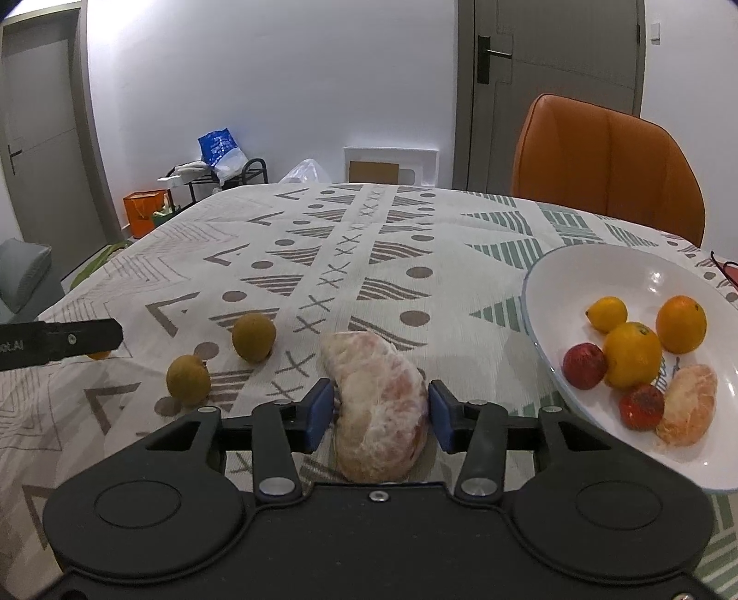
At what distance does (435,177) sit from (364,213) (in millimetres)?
1331

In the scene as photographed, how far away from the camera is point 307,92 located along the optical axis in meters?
1.45

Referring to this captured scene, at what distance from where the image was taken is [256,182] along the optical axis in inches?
69.46

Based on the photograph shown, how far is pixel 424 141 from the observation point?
1485mm

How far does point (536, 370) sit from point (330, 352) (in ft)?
0.37

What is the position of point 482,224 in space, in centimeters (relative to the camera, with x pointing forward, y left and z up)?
(32.7, -10.3, 8.0)

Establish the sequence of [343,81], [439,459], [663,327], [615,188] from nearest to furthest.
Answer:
[439,459], [663,327], [615,188], [343,81]

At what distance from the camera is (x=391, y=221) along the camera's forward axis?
0.34m

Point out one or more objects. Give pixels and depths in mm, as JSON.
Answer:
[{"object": "bowl", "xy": [553, 286], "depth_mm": 198}]

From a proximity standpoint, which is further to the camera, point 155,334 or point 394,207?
point 394,207

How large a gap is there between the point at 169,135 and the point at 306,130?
1001 millimetres

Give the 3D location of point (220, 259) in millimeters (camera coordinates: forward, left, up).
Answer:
(284, 143, 41)

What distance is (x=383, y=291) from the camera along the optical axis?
0.775 feet

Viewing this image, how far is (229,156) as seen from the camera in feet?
5.25

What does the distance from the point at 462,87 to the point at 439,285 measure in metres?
1.46

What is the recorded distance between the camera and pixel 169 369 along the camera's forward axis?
0.511 ft

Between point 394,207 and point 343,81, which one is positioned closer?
point 394,207

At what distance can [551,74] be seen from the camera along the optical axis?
3.701 ft
